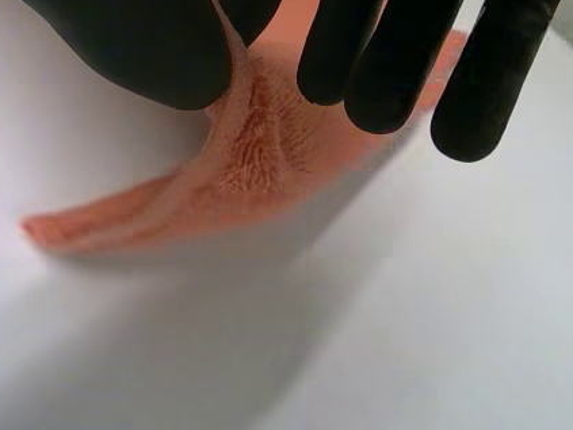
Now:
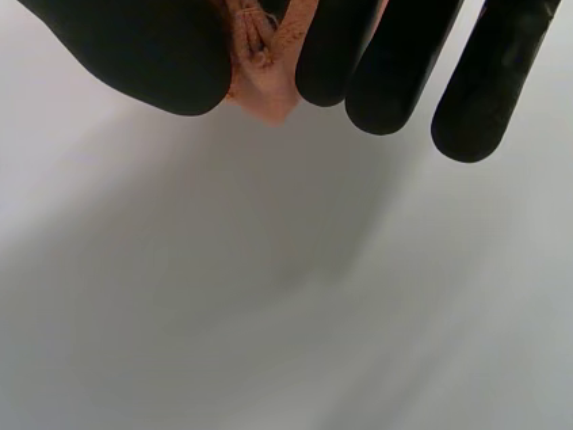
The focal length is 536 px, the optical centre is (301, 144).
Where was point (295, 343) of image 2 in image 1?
out of view
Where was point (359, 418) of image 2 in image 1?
out of view
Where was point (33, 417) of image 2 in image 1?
out of view
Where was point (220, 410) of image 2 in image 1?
out of view
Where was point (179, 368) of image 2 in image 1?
out of view
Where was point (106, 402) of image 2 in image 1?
out of view
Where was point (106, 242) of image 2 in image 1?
out of view
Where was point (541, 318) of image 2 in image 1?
out of view
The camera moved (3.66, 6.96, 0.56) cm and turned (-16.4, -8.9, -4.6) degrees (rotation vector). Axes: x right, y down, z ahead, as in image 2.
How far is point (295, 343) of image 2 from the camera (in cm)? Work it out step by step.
Same point in image 1: out of view, so can't triangulate
Estimated depth: about 23.2 cm
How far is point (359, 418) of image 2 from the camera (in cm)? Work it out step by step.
Same point in image 1: out of view, so can't triangulate
Estimated depth: about 22.9 cm
